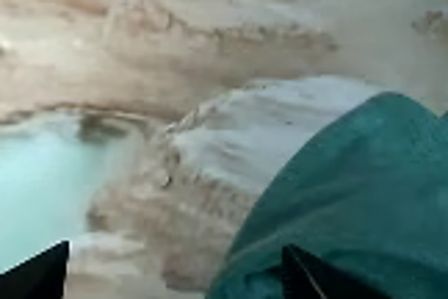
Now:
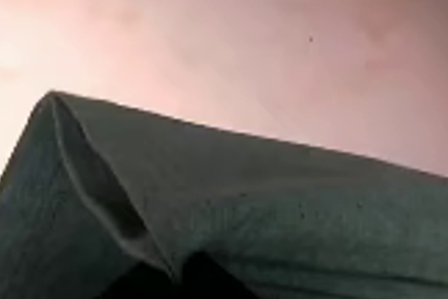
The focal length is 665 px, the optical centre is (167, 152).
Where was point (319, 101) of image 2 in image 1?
out of view
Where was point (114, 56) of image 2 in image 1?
out of view
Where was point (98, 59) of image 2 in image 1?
out of view
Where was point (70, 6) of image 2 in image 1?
out of view
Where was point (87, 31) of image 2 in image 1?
out of view
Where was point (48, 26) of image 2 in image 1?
out of view
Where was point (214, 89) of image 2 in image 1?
out of view
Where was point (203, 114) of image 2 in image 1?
out of view
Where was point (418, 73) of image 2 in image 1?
out of view
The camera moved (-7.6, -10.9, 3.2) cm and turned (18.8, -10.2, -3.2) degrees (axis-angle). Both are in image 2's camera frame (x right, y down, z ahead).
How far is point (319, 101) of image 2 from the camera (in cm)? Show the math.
Match in image 1: out of view, so can't triangulate
Depth ~ 33.7 cm
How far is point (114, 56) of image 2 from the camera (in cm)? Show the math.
Match in image 1: out of view, so can't triangulate
Depth ~ 30.6 cm
